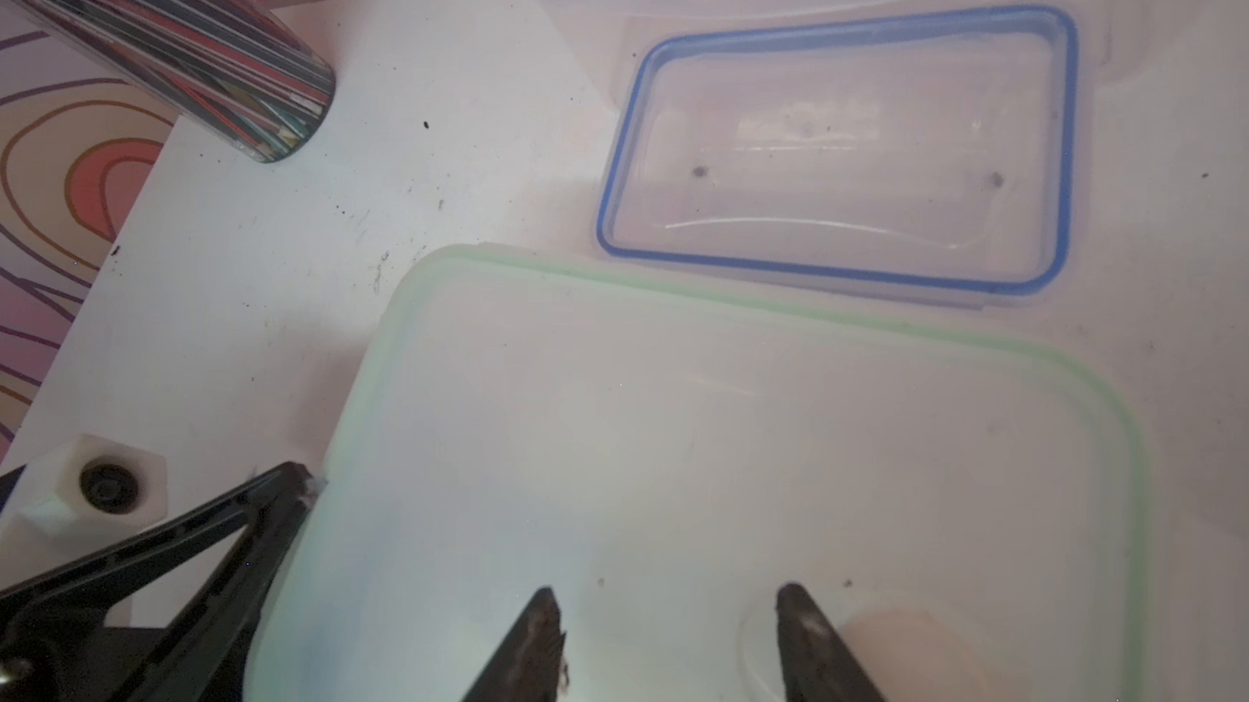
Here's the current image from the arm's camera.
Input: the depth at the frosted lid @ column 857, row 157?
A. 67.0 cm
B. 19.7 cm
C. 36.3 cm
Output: B.
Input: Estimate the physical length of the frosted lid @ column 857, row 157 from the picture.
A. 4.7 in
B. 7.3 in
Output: B.
